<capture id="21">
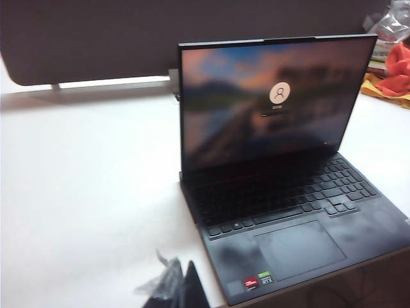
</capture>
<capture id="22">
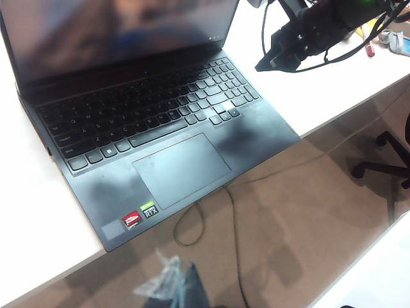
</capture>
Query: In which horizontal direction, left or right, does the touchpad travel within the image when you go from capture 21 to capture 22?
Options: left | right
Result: left
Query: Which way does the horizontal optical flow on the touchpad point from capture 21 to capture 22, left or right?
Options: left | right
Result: left
